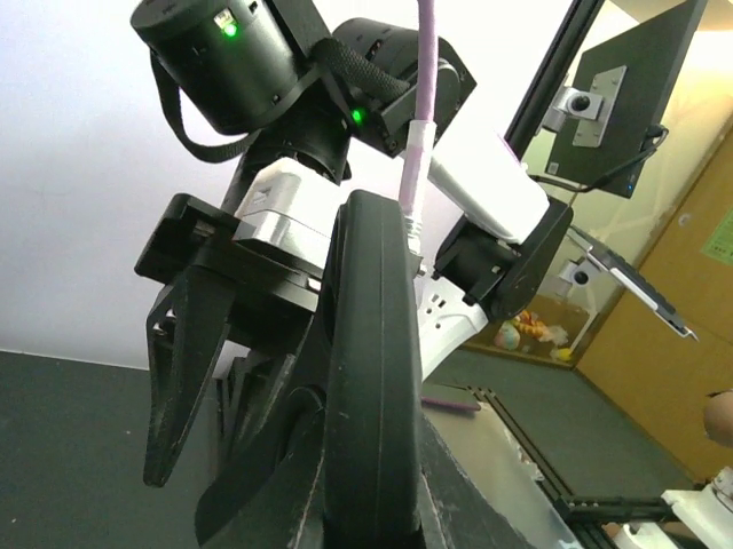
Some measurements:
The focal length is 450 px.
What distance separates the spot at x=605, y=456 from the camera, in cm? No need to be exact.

266 centimeters

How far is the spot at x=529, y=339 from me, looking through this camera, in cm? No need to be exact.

365 centimeters

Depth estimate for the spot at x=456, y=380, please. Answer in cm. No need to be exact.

279 centimeters

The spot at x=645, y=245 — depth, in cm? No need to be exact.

342 centimeters

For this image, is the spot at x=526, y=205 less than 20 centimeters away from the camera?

nope

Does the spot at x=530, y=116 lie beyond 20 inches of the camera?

yep

